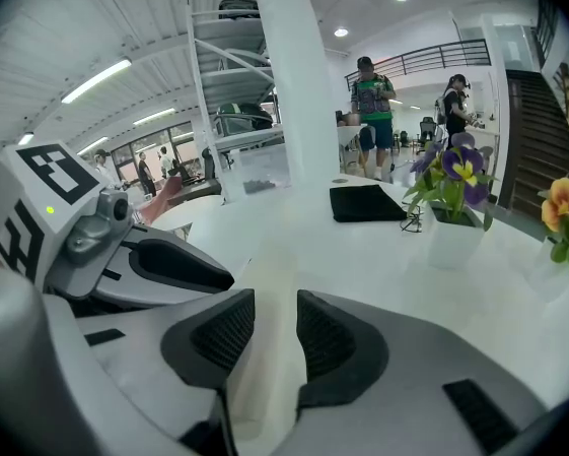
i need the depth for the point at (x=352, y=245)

9.0 inches

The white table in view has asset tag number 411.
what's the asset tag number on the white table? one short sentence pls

The white table's asset tag number is 411.

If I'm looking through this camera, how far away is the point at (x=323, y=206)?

14.2 inches

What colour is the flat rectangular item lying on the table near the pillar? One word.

Black

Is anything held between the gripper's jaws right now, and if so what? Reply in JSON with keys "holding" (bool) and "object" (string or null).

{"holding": false, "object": null}

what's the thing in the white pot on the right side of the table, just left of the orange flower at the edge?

It's a potted plant with purple and yellow flowers.

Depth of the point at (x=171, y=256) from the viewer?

4.7 inches

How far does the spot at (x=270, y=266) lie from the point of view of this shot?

8.6 inches

